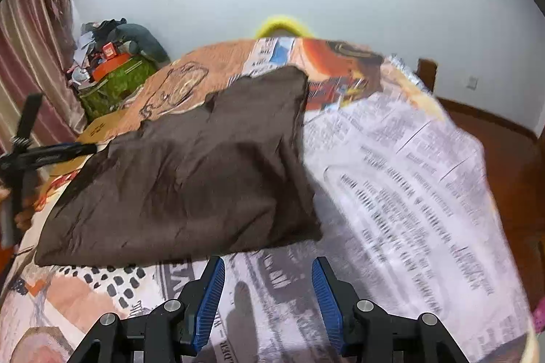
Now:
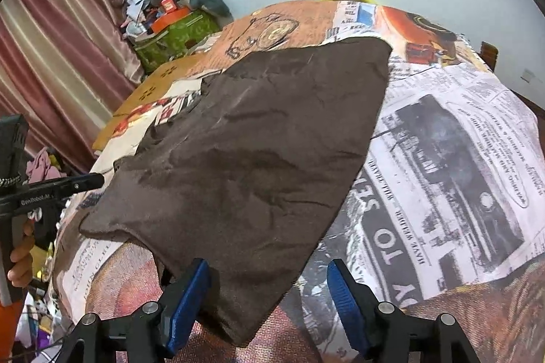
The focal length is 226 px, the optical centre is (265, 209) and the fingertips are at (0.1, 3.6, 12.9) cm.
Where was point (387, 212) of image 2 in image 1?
[210, 343]
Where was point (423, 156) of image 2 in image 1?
[271, 263]
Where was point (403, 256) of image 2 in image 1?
out of view
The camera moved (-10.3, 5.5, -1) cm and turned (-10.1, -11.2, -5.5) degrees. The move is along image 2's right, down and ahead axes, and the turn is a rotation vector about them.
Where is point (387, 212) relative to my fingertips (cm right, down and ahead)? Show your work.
Same point in image 1: (210, 343)
Lens distortion: too large to triangulate
Depth by eye ≈ 14.5 cm
Right of the camera ≈ 8.7 cm
Down from the camera ≈ 0.2 cm
From the fingertips = (right, down, depth) - fingertips = (8.7, 0.2, 14.5) - (0.1, 3.6, 12.9) = (8.6, -3.4, 1.6) cm
Would the fingertips close on that exact spot? no
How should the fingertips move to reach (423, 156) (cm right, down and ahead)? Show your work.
Same point in image 1: (271, 263)
Lens distortion: too large to triangulate
Depth by eye ≈ 15.2 cm
Right of the camera ≈ 13.2 cm
Down from the camera ≈ -4.5 cm
From the fingertips = (right, down, depth) - fingertips = (13.2, -4.5, 15.2) - (0.1, 3.6, 12.9) = (13.1, -8.1, 2.3) cm
Would the fingertips close on that exact spot? no
